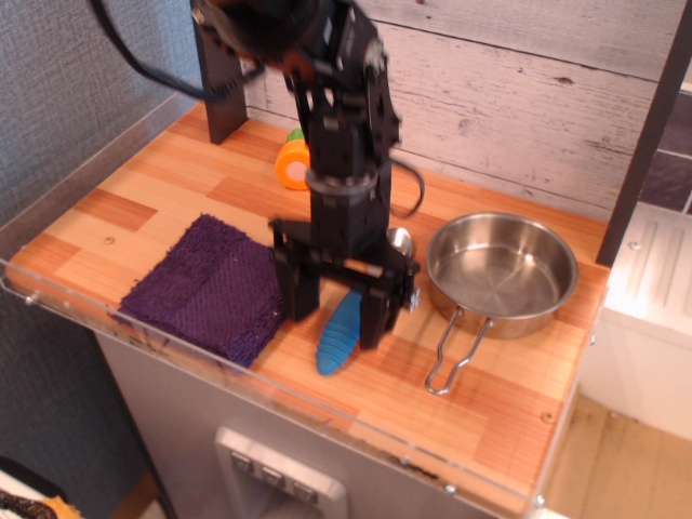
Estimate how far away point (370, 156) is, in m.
0.350
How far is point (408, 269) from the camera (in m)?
0.364
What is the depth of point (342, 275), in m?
0.394
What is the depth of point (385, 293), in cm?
37.1
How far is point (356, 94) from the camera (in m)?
0.369
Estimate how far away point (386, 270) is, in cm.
38.2
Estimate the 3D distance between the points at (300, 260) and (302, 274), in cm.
1.2
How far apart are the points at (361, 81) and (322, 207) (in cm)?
8.0
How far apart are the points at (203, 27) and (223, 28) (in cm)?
2.9
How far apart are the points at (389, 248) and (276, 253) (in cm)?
7.2
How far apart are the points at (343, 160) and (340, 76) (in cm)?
5.9
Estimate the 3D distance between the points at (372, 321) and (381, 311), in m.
0.011
